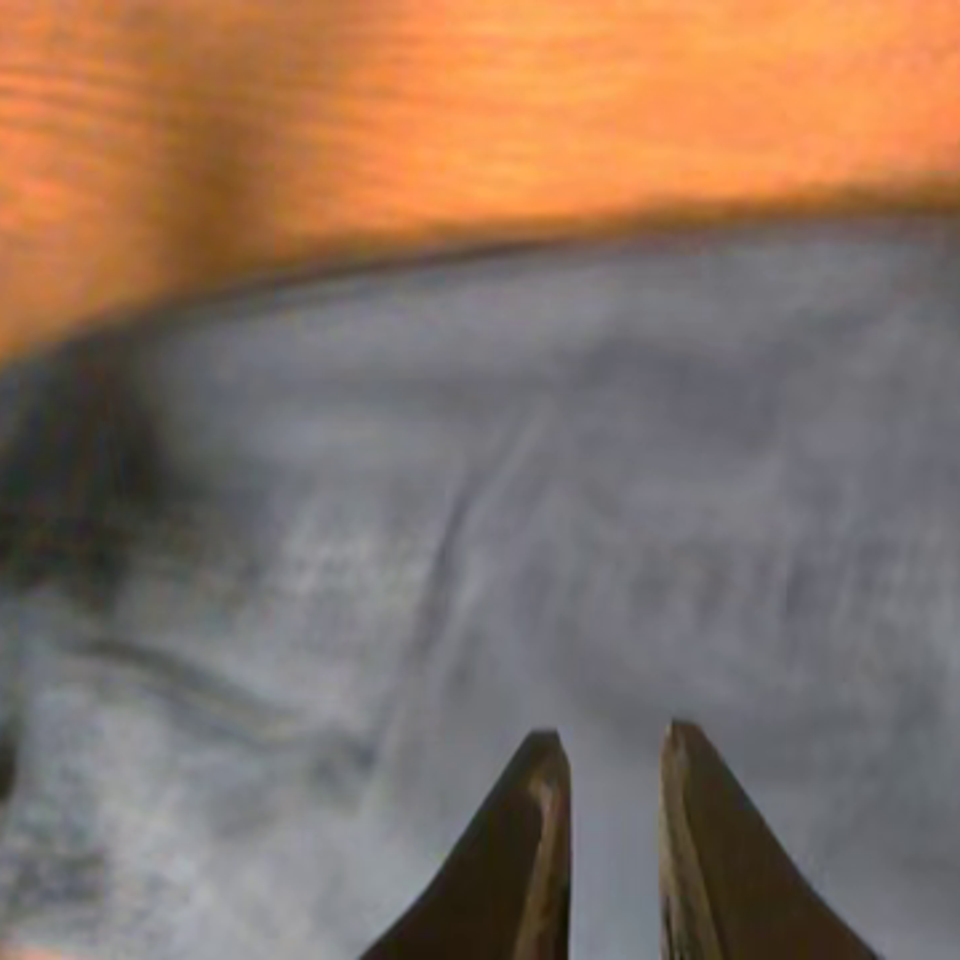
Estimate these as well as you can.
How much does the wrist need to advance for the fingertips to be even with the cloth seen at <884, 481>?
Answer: 10.1cm
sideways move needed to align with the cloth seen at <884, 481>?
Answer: 6.0cm to the right
